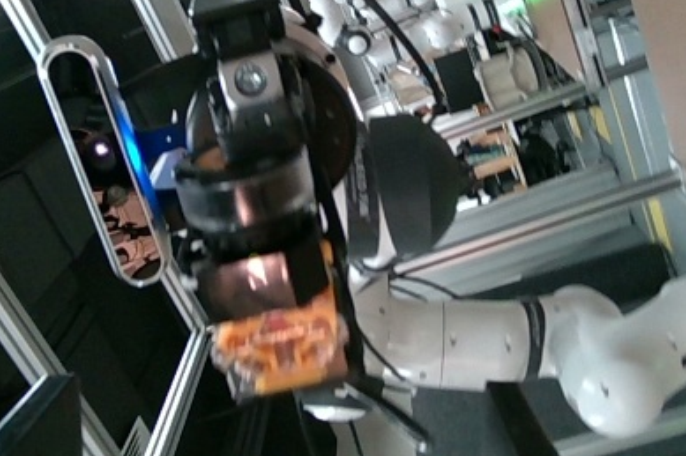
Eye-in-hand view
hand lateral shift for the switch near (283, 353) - Left by 2 mm
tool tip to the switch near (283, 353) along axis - 16 mm
